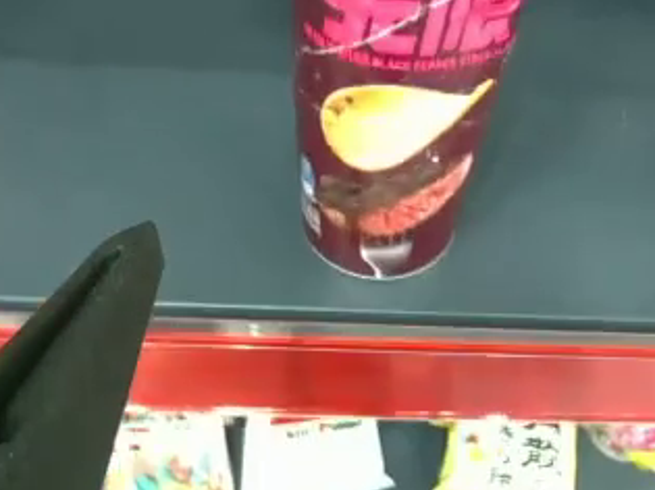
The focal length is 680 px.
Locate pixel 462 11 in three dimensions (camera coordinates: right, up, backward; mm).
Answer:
(34, 59, -173)

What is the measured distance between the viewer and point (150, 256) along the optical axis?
4.81 inches

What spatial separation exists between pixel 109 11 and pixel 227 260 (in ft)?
0.578

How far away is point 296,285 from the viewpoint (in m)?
0.273

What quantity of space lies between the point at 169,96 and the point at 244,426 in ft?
1.279

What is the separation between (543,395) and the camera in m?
0.277

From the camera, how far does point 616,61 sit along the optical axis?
1.184 feet

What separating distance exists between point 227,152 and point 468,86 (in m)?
0.147

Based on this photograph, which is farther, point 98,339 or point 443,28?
point 443,28

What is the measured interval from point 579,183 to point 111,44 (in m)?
0.241

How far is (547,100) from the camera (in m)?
0.339

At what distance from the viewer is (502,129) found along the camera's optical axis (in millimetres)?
325

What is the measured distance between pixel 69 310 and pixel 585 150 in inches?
10.94

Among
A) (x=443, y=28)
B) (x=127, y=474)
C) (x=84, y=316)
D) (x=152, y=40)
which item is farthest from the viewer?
(x=127, y=474)

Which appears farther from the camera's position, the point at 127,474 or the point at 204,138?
the point at 127,474

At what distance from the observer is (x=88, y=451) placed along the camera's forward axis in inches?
3.77

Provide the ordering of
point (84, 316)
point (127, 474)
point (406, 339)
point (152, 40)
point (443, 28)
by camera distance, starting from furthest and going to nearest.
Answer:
point (127, 474), point (152, 40), point (406, 339), point (443, 28), point (84, 316)

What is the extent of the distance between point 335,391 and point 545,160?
144mm

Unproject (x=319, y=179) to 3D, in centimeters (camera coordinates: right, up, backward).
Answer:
(-0.3, 2.2, -23.9)

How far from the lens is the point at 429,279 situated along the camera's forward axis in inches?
10.82

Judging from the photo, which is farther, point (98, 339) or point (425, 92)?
point (425, 92)

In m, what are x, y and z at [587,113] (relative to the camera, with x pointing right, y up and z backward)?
(0.129, 0.065, -0.335)

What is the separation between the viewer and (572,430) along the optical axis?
644 mm
